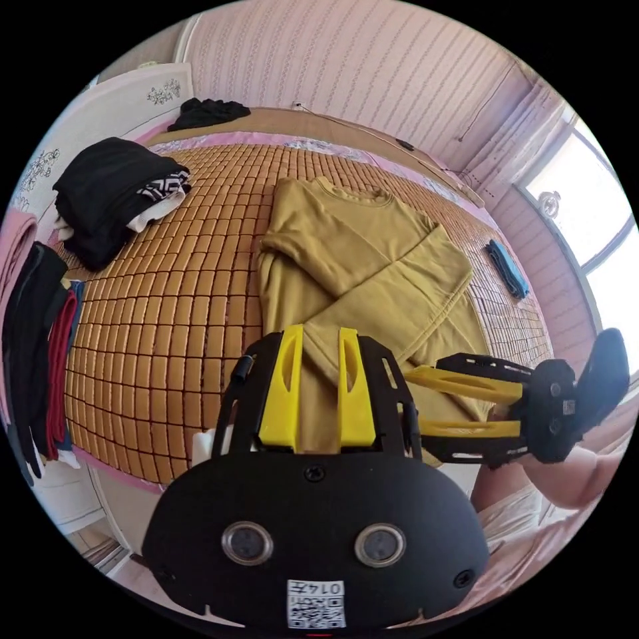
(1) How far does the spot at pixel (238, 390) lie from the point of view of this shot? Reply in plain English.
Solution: Close to 0.075 metres.
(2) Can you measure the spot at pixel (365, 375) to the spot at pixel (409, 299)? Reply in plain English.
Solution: They're about 0.243 metres apart.
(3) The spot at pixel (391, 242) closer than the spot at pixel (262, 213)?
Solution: No.
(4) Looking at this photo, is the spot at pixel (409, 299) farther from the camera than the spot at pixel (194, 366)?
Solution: Yes.
